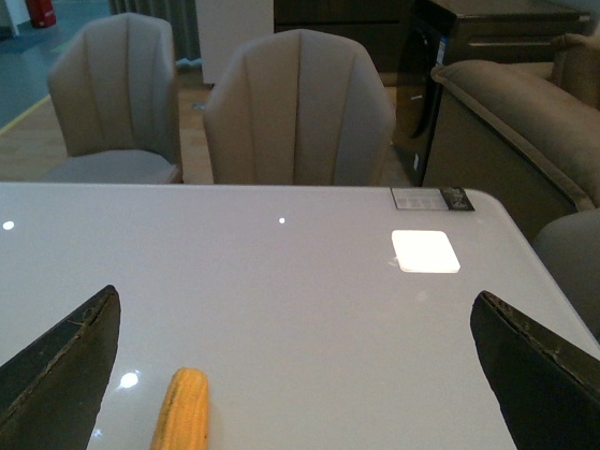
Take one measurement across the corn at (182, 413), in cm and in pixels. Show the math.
True size ≈ 4.5 cm
Edge pixels: (159, 413), (209, 415)
Size in the image = sqrt((209 - 159)^2 + (415 - 413)^2) = 50 px
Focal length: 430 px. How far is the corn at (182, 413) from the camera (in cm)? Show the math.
Depth = focal length * true size / size in the image = 430 * 4.5 / 50 = 38.7 cm
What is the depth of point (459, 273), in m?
0.624
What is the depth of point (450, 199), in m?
0.791
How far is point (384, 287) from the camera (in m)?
0.602
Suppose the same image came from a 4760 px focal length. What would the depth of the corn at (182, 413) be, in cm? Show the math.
Depth = focal length * true size / size in the image = 4760 * 4.5 / 50 = 428.4 cm
